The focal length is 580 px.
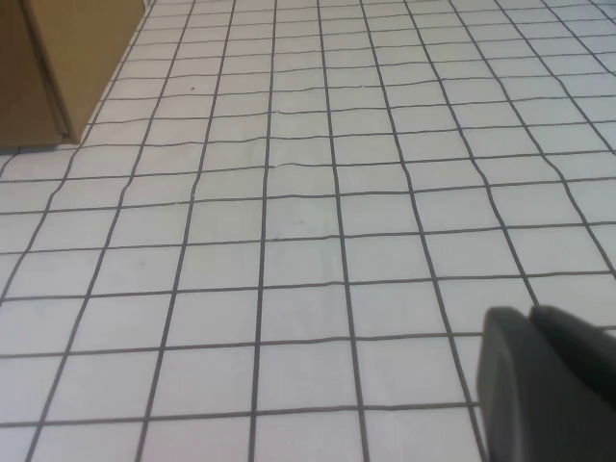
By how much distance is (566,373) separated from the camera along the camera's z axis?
0.078 metres

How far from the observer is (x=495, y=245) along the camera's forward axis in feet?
1.109

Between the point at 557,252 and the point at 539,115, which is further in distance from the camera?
the point at 539,115

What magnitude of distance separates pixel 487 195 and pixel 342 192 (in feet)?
0.304

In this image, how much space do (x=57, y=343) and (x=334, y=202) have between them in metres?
0.181

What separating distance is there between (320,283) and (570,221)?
0.515 feet

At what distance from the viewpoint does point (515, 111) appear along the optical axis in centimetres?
45.1

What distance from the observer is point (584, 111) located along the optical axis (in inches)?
17.57

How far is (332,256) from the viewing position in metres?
0.336

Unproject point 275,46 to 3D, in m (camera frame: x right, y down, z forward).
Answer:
(-0.024, -0.185, 0.566)

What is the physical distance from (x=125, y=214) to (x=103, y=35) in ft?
0.696

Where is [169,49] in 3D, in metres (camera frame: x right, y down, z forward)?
(-0.127, -0.184, 0.570)

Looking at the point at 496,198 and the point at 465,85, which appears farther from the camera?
the point at 465,85

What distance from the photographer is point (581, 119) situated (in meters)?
0.437

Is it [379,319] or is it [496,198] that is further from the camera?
[496,198]

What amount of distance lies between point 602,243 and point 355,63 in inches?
11.03

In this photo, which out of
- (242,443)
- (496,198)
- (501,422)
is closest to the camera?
(501,422)

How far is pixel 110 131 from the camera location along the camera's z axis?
0.457 meters

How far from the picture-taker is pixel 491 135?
0.427 metres

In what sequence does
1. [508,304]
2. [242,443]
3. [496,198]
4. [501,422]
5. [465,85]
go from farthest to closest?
[465,85] > [496,198] > [508,304] > [242,443] > [501,422]

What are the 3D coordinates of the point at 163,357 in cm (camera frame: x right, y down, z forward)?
(-6.8, 5.9, 28.8)

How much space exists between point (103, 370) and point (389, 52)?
393mm

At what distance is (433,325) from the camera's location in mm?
295
